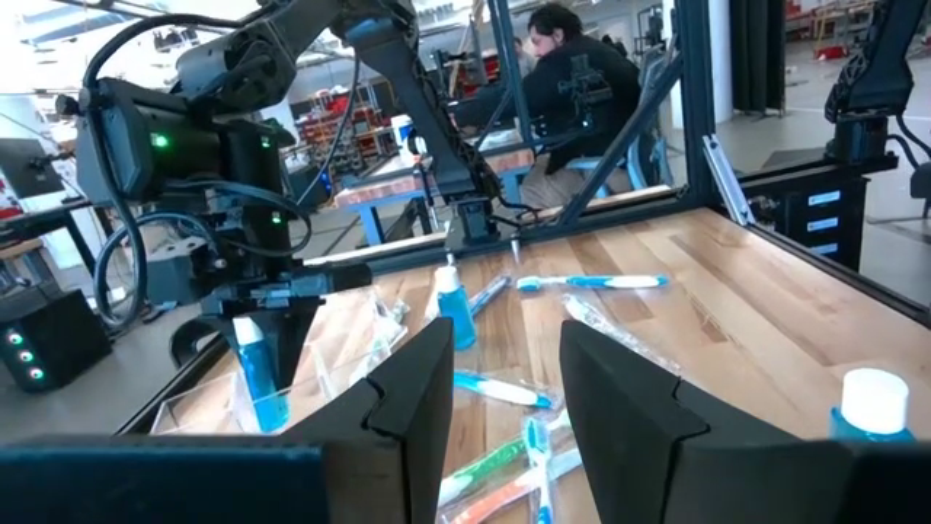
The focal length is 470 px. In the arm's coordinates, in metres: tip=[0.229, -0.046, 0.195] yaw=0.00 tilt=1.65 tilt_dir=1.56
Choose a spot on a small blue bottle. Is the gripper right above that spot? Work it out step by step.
Small blue bottle: pixel (451, 291)
Spot straight below the gripper: below the picture
Error right in the picture ≈ -0.047 m
Error up in the picture ≈ 0.360 m
Picture right, in the arm's axes = (cos(yaw), sin(yaw)) = (cos(0.00), sin(0.00)) = (1.000, 0.000)
Picture up, in the arm's axes = (-sin(yaw), cos(yaw)) = (0.000, 1.000)
Move = error right × picture right + error up × picture up = -0.047 × (1.000, 0.000) + 0.360 × (0.000, 1.000) = (-0.047, 0.360) m
Goal = tip + move = (0.229, -0.046) + (-0.047, 0.360) = (0.182, 0.314) m
Distance to move = √((-0.047)² + 0.360²) = 0.363 m
Lined up (within 0.02 m)? 0.363 ≥ 0.02, so no
